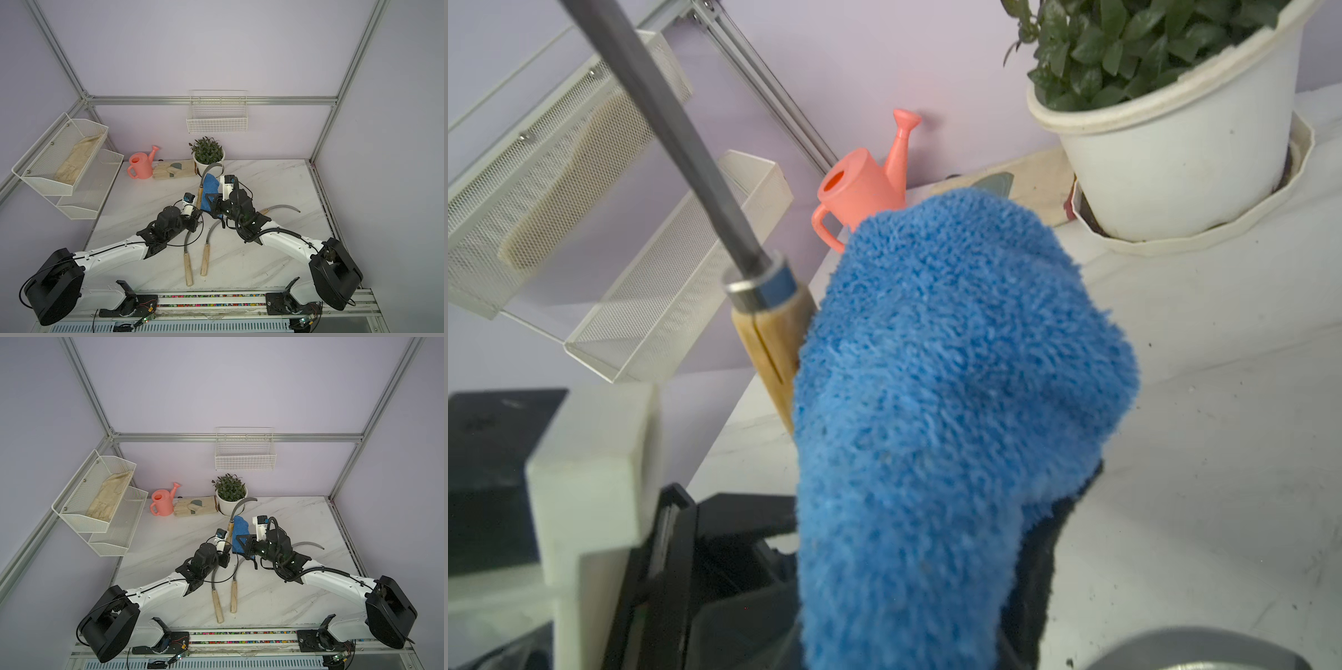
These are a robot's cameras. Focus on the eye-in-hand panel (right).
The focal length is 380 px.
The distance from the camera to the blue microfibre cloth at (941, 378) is 57 millimetres.
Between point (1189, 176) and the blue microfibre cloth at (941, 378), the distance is 298 millimetres.
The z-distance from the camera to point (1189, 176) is 258 millimetres.
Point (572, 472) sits 81 millimetres from the camera.
